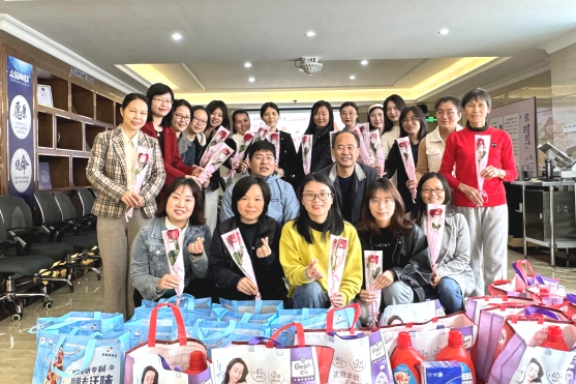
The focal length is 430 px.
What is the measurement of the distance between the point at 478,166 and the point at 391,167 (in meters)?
0.79

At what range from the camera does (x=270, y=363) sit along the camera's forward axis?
1.32 metres

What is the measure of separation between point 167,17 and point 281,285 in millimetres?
3257

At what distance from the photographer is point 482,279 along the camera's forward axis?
267 cm

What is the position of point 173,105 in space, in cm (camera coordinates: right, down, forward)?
(-84, -64, 317)

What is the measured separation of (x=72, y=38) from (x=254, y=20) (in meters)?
2.12

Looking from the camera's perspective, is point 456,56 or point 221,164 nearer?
point 221,164

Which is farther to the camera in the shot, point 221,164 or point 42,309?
point 42,309

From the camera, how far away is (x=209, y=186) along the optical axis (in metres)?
3.33

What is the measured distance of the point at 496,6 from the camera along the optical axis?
415 cm

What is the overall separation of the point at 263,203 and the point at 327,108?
5.30ft

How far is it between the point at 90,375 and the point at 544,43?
6.33m

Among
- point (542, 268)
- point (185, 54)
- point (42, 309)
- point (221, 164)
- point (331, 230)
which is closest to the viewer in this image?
point (331, 230)

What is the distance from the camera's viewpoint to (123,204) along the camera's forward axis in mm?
2563

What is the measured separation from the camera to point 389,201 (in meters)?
2.15

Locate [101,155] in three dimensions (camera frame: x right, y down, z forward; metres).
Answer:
(-1.11, -0.22, 2.58)

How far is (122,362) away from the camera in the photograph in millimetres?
1405

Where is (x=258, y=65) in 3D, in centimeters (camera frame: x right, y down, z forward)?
(-52, -220, 747)

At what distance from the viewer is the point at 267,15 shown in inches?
168

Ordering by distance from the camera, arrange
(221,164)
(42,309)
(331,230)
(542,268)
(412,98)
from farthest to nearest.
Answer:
(412,98) → (542,268) → (42,309) → (221,164) → (331,230)

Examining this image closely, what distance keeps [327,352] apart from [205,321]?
19.1 inches

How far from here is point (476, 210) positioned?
270 cm
